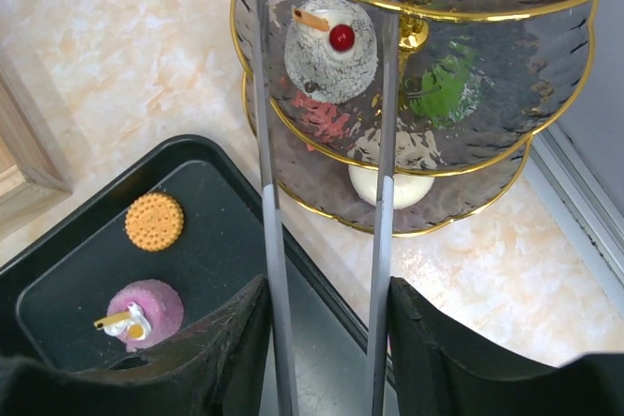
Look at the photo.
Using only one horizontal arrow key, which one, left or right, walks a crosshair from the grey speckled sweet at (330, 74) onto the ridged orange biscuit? Left.
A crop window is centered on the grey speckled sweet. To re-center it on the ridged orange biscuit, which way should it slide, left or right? Left.
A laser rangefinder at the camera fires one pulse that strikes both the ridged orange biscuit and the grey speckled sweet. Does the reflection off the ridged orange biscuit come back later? Yes.
